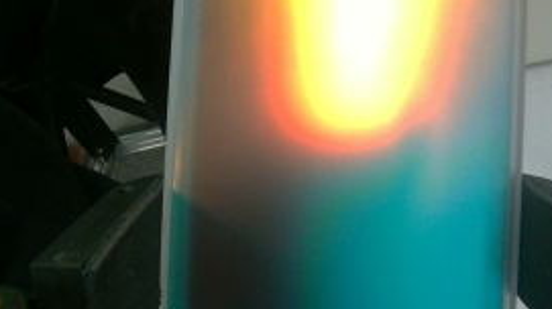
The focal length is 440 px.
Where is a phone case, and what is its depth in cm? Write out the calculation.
Position in the image: (345, 157)
Edges: (168, 156), (520, 165)
Span in pixels = sqrt((520 - 168)**2 + (165 - 156)**2) = 352 px
True span ~ 6.6 cm
Distance = focal length * true span / span in pixels = 440 * 6.6 / 352 = 8.2 cm
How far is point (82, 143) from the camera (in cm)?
197.3
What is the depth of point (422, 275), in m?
0.082
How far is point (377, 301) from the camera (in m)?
0.082
